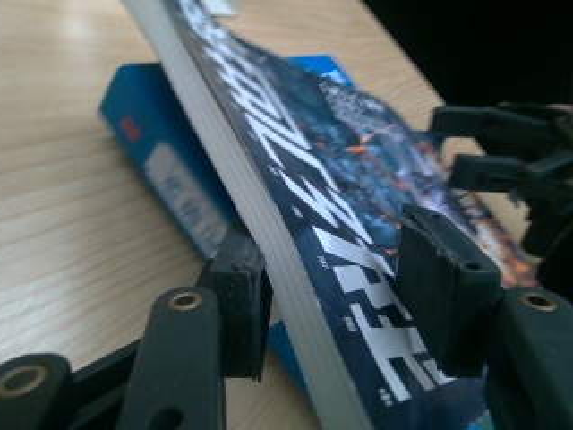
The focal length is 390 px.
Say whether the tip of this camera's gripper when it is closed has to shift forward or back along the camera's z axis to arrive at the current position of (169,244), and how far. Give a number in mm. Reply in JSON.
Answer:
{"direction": "forward", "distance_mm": 66}

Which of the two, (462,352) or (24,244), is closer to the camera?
(462,352)

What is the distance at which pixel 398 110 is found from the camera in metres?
0.41

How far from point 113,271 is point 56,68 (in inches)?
4.32

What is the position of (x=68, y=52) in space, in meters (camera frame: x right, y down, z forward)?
(-0.112, -0.084, 0.203)

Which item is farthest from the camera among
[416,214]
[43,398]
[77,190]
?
[77,190]

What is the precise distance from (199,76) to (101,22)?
149 millimetres

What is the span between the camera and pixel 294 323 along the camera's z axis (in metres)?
0.10

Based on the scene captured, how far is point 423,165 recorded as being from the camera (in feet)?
0.82

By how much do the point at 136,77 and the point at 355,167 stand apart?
0.344 feet

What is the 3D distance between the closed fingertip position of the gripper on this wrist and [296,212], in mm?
13

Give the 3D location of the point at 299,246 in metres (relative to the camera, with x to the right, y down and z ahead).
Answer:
(0.004, 0.008, 0.101)

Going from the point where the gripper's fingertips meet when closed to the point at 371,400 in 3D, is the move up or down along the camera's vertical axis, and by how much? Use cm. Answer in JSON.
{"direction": "down", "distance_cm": 3.6}

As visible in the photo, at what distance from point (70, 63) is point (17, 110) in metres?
0.04

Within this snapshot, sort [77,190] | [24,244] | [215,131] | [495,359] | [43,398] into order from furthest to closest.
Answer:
1. [77,190]
2. [24,244]
3. [215,131]
4. [495,359]
5. [43,398]

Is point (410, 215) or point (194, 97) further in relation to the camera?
point (194, 97)

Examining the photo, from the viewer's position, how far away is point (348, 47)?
42.3 cm

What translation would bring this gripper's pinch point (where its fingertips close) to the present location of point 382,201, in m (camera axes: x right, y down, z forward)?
(0.034, -0.014, 0.073)

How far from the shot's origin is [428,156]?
0.26 m

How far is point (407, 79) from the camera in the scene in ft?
1.58

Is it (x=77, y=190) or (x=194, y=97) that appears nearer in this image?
(x=194, y=97)

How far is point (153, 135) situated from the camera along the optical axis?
0.517 ft

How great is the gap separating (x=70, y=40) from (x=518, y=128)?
30.2cm

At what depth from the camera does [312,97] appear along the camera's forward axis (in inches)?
8.23

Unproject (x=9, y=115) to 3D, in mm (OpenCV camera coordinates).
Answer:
(-118, -42, 168)

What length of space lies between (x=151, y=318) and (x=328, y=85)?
19.6 cm

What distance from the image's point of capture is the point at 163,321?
0.06 m
